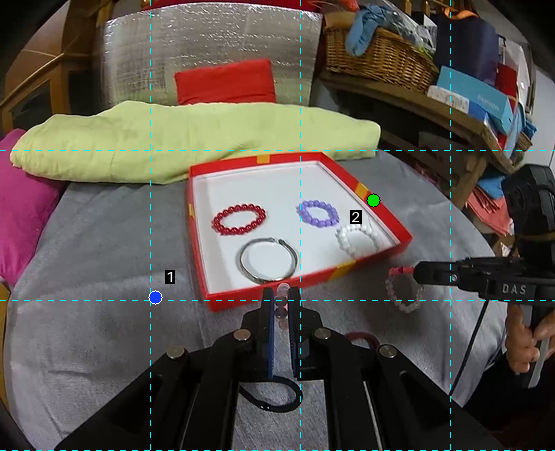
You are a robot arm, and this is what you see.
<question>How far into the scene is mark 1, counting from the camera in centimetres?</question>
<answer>19.2 centimeters</answer>
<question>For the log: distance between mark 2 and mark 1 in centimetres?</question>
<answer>32.8 centimeters</answer>
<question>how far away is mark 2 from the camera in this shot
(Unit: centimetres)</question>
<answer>31.0 centimeters</answer>
